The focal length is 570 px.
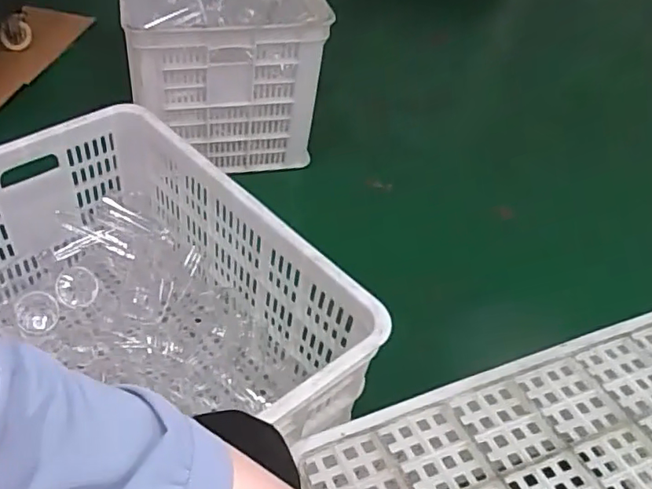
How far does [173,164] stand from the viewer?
0.916m

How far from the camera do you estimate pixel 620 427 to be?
594mm

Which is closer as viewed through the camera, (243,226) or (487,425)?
(487,425)

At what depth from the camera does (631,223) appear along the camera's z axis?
210.5cm

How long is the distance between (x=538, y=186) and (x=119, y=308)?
1.622 m

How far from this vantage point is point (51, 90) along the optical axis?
146.3 centimetres

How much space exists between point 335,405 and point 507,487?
25.3 centimetres

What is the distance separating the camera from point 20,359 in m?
0.313

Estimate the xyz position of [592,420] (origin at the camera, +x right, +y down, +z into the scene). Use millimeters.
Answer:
(250, 172, 596)

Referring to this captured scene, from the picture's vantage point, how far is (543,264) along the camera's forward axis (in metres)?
2.165

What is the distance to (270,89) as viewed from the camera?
1203 mm

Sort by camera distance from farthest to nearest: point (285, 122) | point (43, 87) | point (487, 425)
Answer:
1. point (43, 87)
2. point (285, 122)
3. point (487, 425)

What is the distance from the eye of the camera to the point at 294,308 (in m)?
0.828

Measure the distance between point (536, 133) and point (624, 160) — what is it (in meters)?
0.294

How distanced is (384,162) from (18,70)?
1.173 metres

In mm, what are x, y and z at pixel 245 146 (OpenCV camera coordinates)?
(-191, -219, 1290)

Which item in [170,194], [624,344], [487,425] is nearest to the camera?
[487,425]

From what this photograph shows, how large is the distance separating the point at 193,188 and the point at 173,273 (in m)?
0.184

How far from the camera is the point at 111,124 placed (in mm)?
902

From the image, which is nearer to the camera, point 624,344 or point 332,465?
point 332,465

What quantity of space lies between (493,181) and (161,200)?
146.5cm

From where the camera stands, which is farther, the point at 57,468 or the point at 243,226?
the point at 243,226

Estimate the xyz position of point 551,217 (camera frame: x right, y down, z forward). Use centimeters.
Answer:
(74.9, -8.4, 215.0)
